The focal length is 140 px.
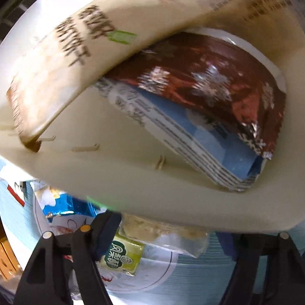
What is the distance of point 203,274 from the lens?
98mm

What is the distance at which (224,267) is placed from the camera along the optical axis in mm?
96

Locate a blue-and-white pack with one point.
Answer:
(188, 140)

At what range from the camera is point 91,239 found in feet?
0.22

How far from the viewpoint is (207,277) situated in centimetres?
9.7

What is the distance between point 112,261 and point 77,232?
2.97 inches

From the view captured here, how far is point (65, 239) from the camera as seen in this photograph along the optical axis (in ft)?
0.22

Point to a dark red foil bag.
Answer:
(207, 75)

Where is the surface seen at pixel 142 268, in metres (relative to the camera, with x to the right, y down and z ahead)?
(-0.013, 0.114, 0.107)

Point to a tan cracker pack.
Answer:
[83, 53]

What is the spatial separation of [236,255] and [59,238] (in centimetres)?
10.5

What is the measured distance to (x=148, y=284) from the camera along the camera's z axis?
0.347 ft

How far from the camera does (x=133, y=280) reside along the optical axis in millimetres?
108

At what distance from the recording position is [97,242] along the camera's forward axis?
0.209ft

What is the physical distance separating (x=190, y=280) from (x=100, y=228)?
11.2 centimetres

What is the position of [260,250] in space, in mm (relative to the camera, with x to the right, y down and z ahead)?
(53, 49, 43)

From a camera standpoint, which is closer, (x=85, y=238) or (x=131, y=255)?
(x=85, y=238)

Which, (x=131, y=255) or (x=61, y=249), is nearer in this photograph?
(x=61, y=249)

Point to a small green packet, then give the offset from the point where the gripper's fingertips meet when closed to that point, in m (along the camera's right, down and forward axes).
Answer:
[123, 258], offset (-0.044, 0.056, -0.017)

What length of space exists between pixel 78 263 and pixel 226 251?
0.08 m
